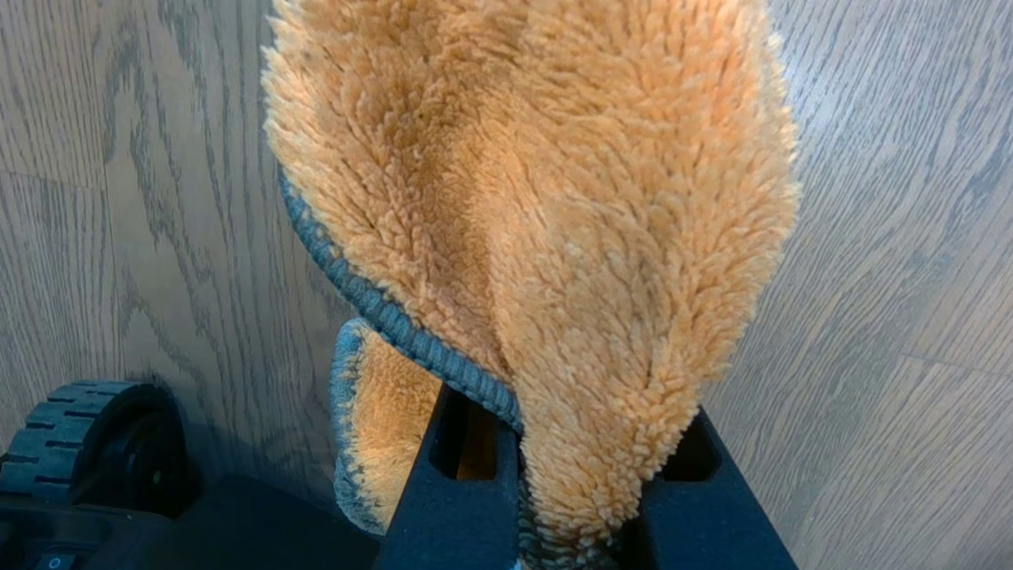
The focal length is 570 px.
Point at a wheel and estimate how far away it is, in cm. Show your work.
Position in the image: (76, 423)
Edge pixels: (67, 385), (95, 474)
Apparent span = sqrt((95 - 67)**2 + (474 - 385)**2) = 93 px
True span ~ 7.0 cm
Depth = focal length * true span / apparent span = 570 * 7.0 / 93 = 42.9 cm
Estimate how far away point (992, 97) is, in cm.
38.9
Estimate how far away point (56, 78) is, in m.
0.399
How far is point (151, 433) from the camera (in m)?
0.474
